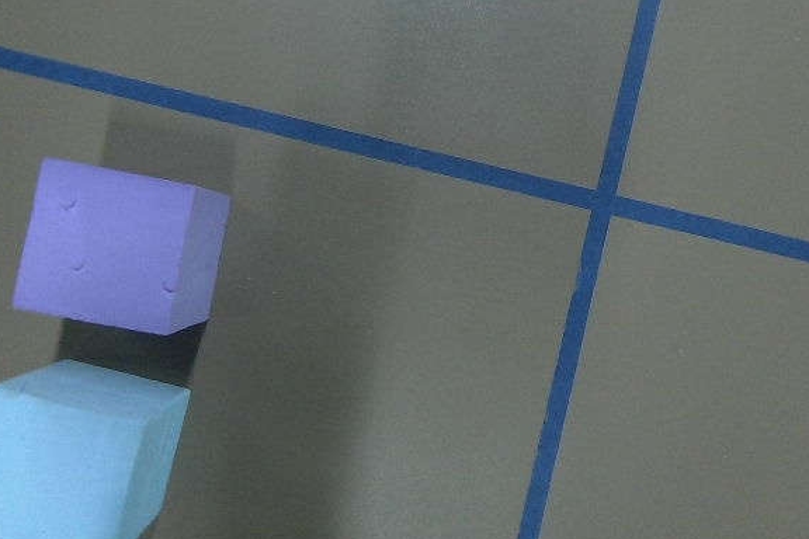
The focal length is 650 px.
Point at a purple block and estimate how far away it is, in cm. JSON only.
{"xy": [121, 250], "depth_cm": 25.6}
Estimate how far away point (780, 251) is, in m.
0.329
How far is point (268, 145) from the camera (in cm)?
32.1
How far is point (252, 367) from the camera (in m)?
0.317
